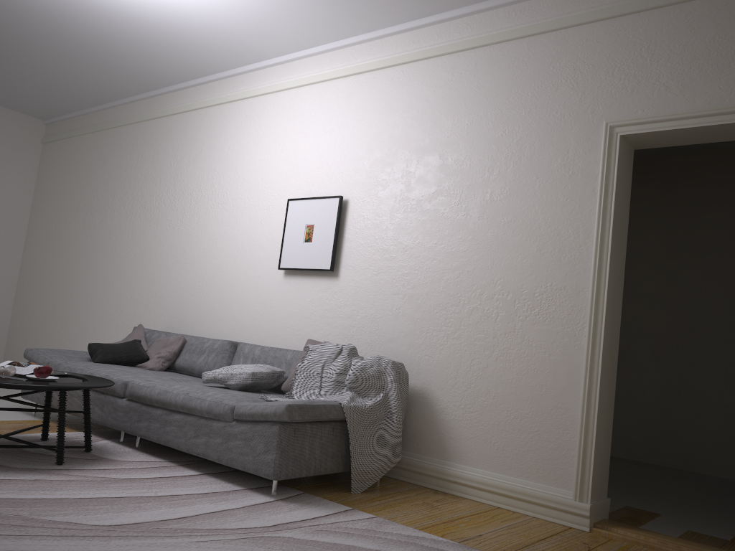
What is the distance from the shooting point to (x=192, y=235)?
19.4ft

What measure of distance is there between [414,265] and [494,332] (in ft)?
2.55

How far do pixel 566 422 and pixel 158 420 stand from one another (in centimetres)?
241

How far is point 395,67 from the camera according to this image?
4718mm

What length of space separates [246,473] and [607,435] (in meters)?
2.09

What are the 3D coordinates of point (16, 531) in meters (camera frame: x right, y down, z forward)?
(-1.39, 0.94, 2.35)

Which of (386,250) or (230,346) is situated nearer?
(386,250)

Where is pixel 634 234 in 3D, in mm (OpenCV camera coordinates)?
(2590, -451, 6827)

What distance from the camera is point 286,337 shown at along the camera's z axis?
16.3 ft

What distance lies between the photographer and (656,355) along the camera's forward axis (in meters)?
6.50

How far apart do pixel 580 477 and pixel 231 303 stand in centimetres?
323

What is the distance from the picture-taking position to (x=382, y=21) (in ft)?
15.4

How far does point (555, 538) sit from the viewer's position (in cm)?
316

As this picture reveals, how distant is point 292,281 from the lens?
502cm

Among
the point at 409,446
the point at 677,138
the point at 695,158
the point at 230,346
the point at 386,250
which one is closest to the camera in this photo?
the point at 677,138

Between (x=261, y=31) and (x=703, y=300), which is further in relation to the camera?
(x=703, y=300)

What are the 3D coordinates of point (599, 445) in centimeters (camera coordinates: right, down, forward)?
(113, 93, 347)

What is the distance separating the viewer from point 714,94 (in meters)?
3.33

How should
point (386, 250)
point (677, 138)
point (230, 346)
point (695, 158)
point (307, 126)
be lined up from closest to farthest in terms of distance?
point (677, 138) → point (386, 250) → point (230, 346) → point (307, 126) → point (695, 158)

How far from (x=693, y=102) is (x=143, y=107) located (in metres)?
5.57

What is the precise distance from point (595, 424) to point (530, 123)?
185 cm

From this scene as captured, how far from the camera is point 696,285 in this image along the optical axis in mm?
6376

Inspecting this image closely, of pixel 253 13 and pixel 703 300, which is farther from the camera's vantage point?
pixel 703 300
